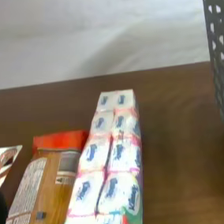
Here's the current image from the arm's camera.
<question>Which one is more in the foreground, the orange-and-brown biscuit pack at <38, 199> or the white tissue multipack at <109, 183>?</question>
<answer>the white tissue multipack</answer>
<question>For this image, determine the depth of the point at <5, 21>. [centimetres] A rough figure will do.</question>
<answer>62 centimetres</answer>
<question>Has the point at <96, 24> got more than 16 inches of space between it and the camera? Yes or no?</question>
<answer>yes</answer>
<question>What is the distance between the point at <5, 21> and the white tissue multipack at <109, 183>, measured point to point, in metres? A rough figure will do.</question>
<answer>0.52 metres</answer>
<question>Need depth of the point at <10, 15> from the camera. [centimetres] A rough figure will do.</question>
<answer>61 centimetres</answer>
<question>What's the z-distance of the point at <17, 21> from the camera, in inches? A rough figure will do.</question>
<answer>24 inches</answer>
